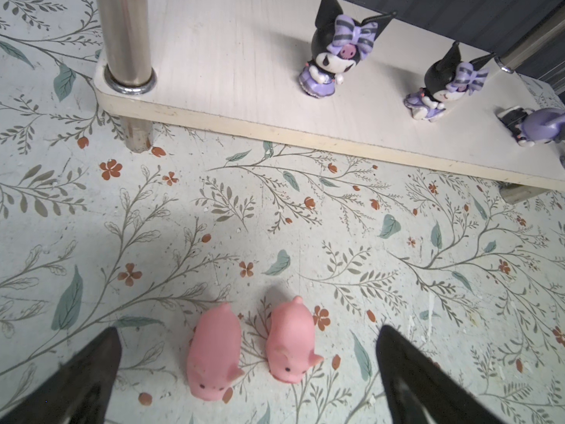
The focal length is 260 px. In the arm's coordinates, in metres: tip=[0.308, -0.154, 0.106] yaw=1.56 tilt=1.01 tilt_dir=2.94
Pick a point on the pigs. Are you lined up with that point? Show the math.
Pigs: at (214, 350)
Going straight down, the gripper lands at: (212, 347)
Error right in the picture ~ 0.001 m
Error up in the picture ~ -0.002 m
Picture right, in the arm's axes = (cos(yaw), sin(yaw)) = (cos(1.56), sin(1.56)) = (0.011, 1.000)
Picture up, in the arm's axes = (-sin(yaw), cos(yaw)) = (-1.000, 0.011)
Move = error right * picture right + error up * picture up = 0.001 * (0.011, 1.000) + (-0.002) * (-1.000, 0.011) = (0.002, 0.001) m
Target = tip + move = (0.308, -0.154) + (0.002, 0.001) = (0.310, -0.153) m
Distance to move = sqrt(0.002**2 + 0.001**2) = 0.002 m
Lined up (within 0.02 m)? 0.002 < 0.02, so yes
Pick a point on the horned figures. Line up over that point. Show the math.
Horned figures: at (338, 49)
Going straight down, the gripper lands at: (212, 347)
Error right in the picture ~ 0.058 m
Error up in the picture ~ 0.155 m
Picture right, in the arm's axes = (cos(yaw), sin(yaw)) = (cos(1.56), sin(1.56)) = (0.011, 1.000)
Picture up, in the arm's axes = (-sin(yaw), cos(yaw)) = (-1.000, 0.011)
Move = error right * picture right + error up * picture up = 0.058 * (0.011, 1.000) + 0.155 * (-1.000, 0.011) = (-0.154, 0.060) m
Target = tip + move = (0.308, -0.154) + (-0.154, 0.060) = (0.154, -0.094) m
Distance to move = sqrt((-0.154)**2 + 0.060**2) = 0.165 m
Already lined up (within 0.02 m)? 0.165 >= 0.02, so no
